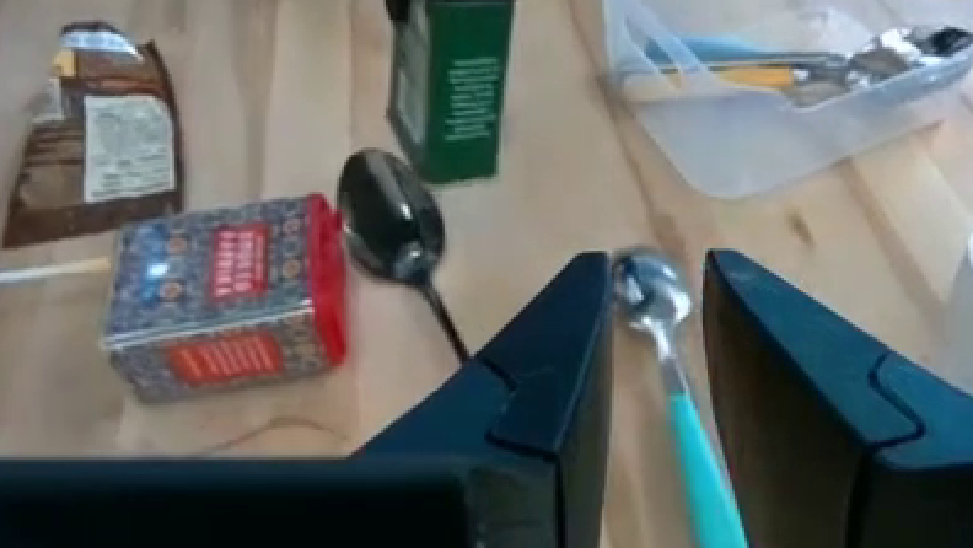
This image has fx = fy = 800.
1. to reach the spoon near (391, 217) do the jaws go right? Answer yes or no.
no
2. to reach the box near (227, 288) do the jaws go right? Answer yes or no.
no
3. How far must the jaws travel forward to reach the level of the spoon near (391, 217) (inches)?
9.2 in
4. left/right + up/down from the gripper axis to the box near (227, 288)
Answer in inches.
6.0 in to the left, 3.8 in down
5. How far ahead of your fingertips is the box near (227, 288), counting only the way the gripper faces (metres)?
0.171 m
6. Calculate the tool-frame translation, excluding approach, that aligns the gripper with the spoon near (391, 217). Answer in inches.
4.1 in to the left, 3.8 in down
